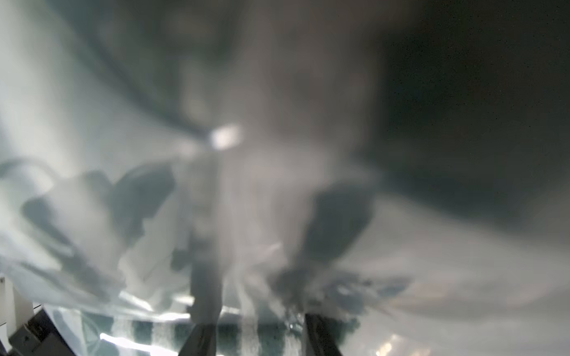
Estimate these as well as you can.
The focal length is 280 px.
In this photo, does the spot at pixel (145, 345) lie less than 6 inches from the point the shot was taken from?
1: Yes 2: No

1

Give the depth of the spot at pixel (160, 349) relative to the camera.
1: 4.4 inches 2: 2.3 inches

1

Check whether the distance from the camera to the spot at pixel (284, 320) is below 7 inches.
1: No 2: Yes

2

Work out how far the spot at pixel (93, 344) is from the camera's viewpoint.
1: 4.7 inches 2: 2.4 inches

1

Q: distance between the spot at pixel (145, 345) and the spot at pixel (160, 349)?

0.3 inches

